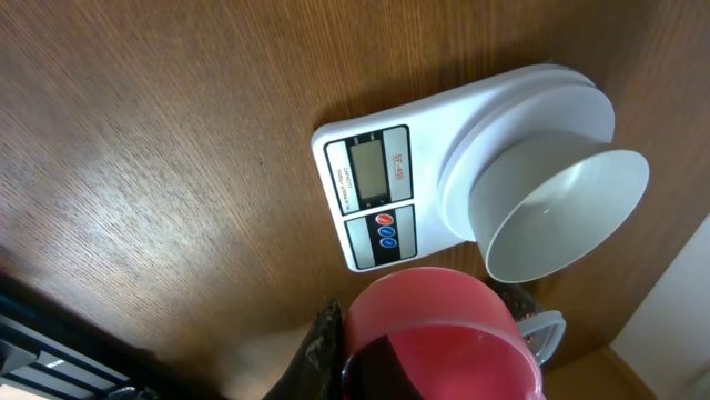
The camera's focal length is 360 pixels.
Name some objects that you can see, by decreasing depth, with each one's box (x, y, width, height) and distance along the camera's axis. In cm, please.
1. white cup: [469, 132, 180, 150], 29.2 cm
2. white kitchen scale: [312, 64, 303, 208], 26.0 cm

